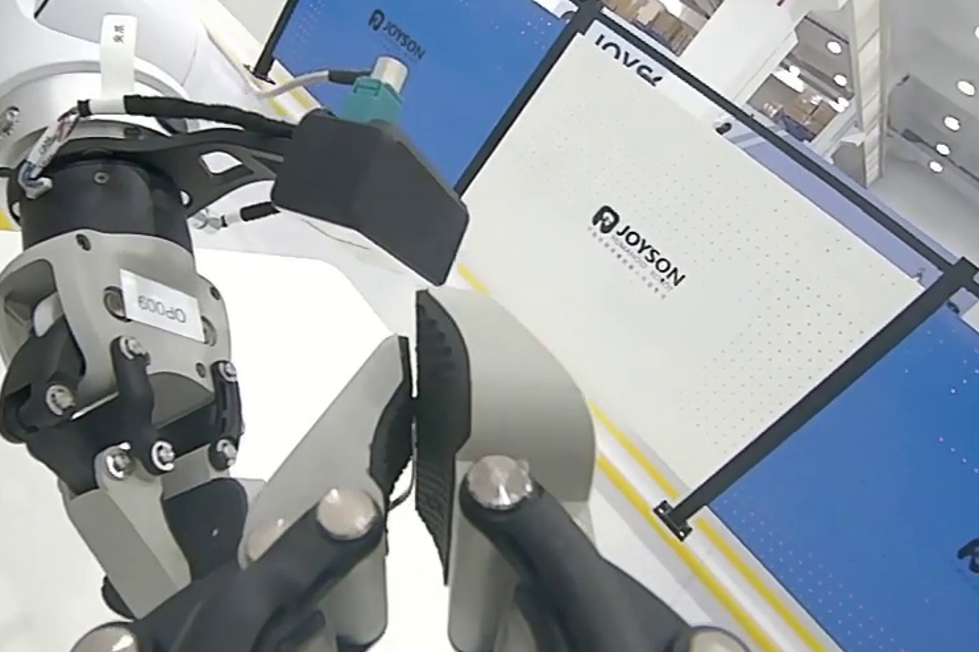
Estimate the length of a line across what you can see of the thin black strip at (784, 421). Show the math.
Real size ≈ 99.3 cm
Opposite edges: (668, 525), (967, 260)
Apparent size = √((967 − 668)² + (525 − 260)²) = 400 px
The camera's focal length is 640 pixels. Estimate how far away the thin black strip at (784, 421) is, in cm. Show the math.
Distance = focal length × real size ÷ apparent size = 640 × 99.3 ÷ 400 = 158.9 cm
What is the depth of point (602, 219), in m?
1.760
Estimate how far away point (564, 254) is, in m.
1.809
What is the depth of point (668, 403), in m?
1.735
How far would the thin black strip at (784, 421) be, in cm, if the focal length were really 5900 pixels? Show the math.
Distance = focal length × real size ÷ apparent size = 5900 × 99.3 ÷ 400 = 1464.7 cm
